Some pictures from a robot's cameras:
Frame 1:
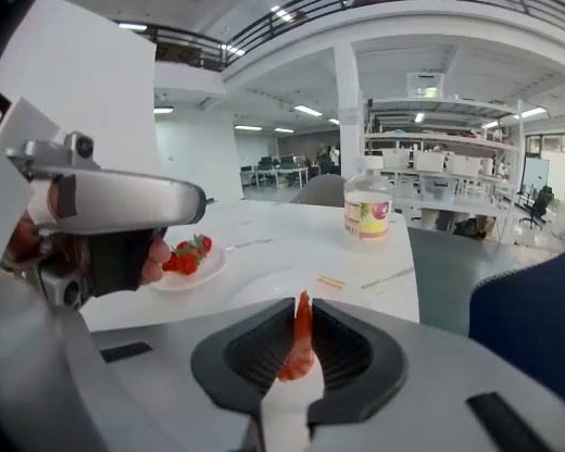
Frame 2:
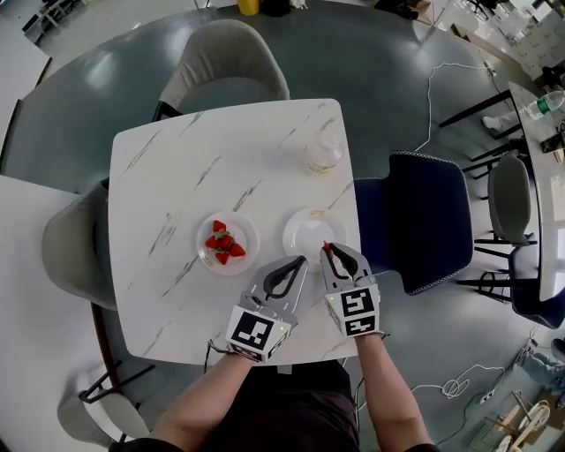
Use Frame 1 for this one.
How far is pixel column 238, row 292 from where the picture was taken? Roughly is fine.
0.19 m
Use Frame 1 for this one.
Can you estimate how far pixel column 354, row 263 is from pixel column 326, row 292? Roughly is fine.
0.07 m
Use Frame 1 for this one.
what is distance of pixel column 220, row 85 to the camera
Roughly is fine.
2.53 m
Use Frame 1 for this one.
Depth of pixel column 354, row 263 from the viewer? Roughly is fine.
0.22 m
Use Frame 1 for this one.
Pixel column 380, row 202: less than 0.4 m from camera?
yes
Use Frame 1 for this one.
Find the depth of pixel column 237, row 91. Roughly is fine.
2.86 m
